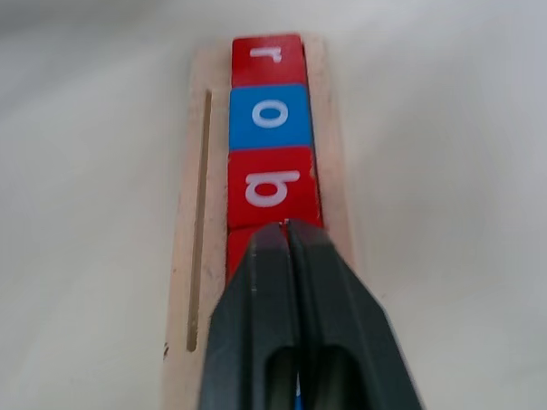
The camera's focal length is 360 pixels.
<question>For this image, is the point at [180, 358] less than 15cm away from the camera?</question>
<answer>Yes</answer>
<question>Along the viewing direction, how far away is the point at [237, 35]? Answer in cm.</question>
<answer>I'd say 19.4cm.</answer>
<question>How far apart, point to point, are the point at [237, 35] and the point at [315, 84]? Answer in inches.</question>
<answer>Approximately 2.6in.</answer>
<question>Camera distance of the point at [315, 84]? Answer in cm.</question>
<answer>15.6cm, roughly.</answer>
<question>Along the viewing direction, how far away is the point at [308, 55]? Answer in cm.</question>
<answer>16.4cm or so.</answer>
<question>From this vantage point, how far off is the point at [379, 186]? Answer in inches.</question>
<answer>Approximately 5.7in.</answer>
